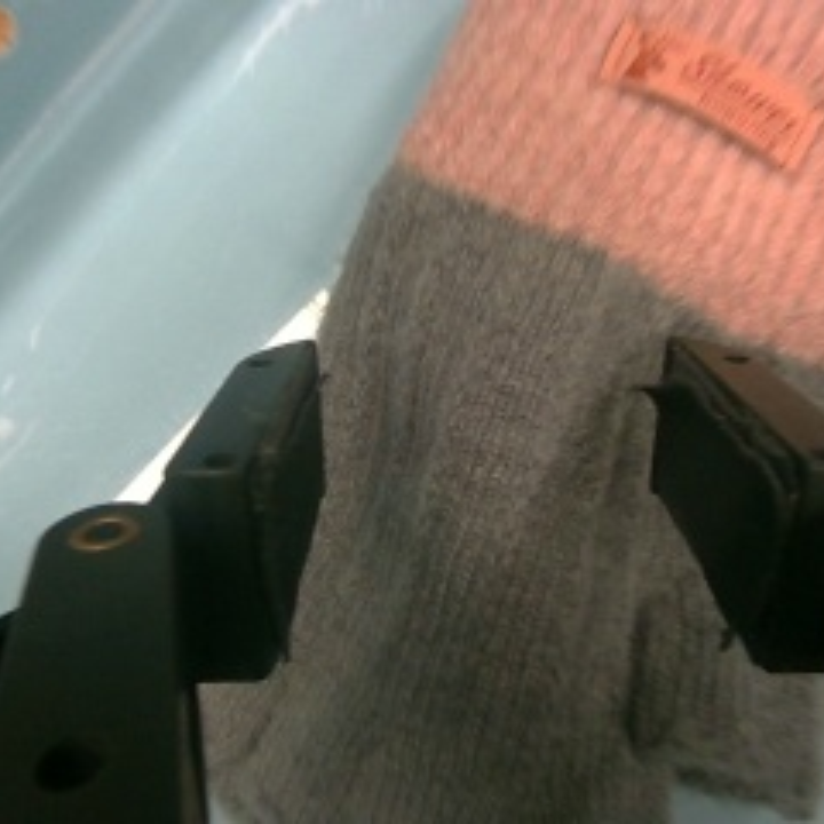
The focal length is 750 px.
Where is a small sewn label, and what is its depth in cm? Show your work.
Location: (719, 87)
Edge pixels: (698, 120), (732, 52)
Span in the image = sqrt((732 - 698)^2 + (120 - 52)^2) = 76 px
Physical span: about 1.2 cm
Depth = focal length * physical span / span in the image = 750 * 1.2 / 76 = 11.8 cm
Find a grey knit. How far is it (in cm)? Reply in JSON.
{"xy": [489, 568], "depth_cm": 12.5}
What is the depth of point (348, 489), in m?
0.130
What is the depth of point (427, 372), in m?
0.131
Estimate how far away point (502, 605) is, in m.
0.124
